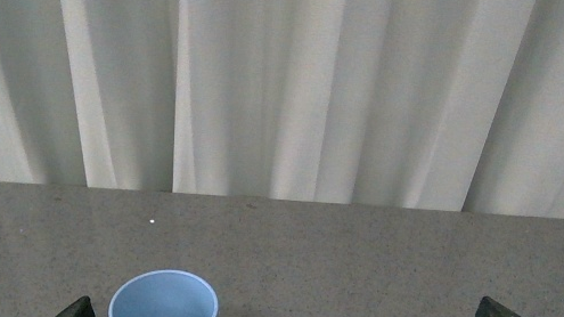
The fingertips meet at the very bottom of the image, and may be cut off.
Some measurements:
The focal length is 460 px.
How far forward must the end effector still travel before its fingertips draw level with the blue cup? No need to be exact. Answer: Roughly 8 inches.
